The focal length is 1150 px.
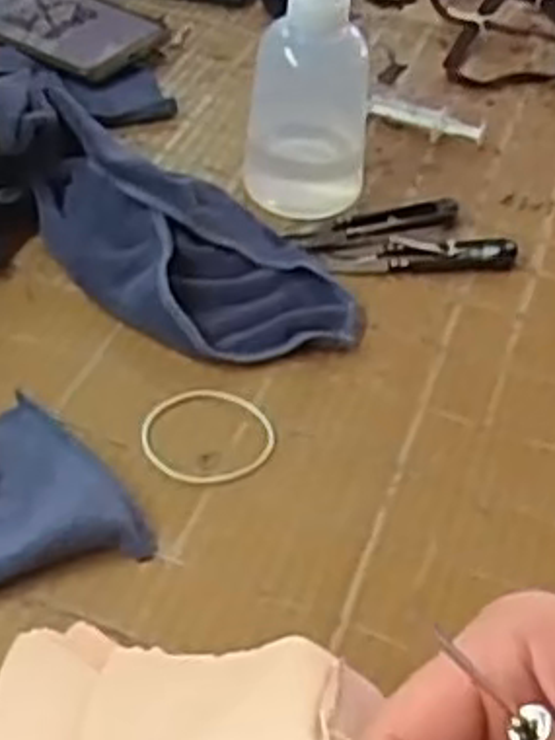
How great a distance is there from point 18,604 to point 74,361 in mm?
133

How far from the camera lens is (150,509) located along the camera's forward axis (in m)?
0.469

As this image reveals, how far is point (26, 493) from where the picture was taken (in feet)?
1.516

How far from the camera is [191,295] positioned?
1.827 feet

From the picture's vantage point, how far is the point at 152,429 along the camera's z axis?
503mm

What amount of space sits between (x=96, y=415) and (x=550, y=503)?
7.82 inches

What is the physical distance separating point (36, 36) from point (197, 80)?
110mm

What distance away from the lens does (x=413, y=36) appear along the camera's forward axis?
778 millimetres

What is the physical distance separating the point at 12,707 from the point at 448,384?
244 millimetres

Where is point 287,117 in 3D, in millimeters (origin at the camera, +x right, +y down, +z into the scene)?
(6, -136, 613)

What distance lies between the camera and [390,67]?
2.428ft

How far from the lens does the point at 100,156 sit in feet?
1.876

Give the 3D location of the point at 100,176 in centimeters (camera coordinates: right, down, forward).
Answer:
(-8.8, -9.7, 57.4)

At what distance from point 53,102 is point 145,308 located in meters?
0.127

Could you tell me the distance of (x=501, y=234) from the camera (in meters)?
0.615

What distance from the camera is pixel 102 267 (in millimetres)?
553

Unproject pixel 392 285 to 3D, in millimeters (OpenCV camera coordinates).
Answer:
(59, -43, 579)

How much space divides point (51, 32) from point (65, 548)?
40.7 cm
